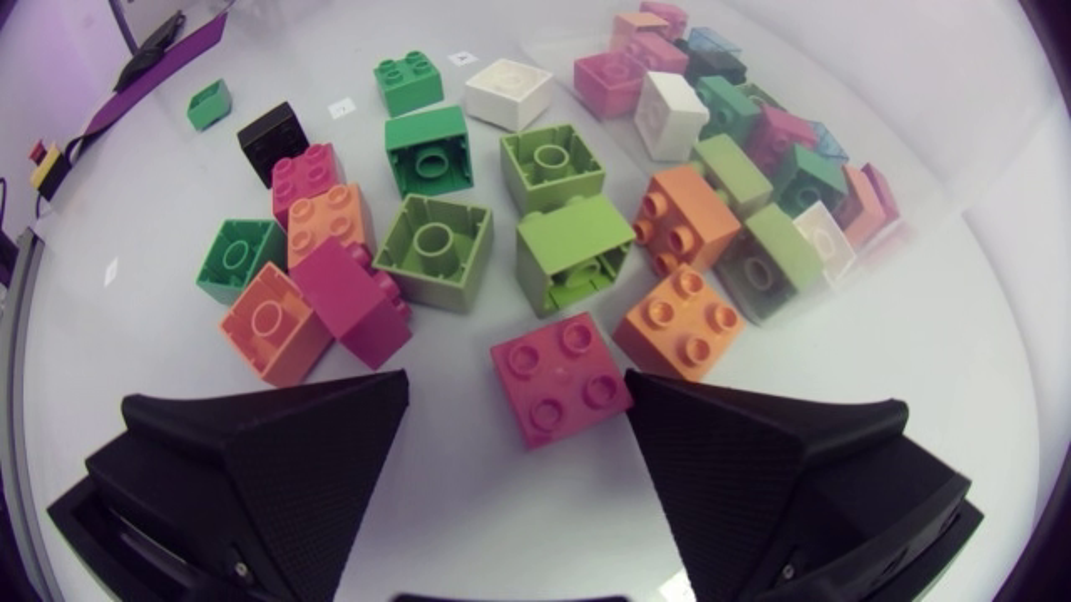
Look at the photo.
how wide would u say the magenta brick is
Use a full sentence.
Measured across, the magenta brick comes to 3.2cm.
What distance separates the magenta brick from the camera? Use a full sentence.
The photo places the magenta brick at a depth of 10.1cm.
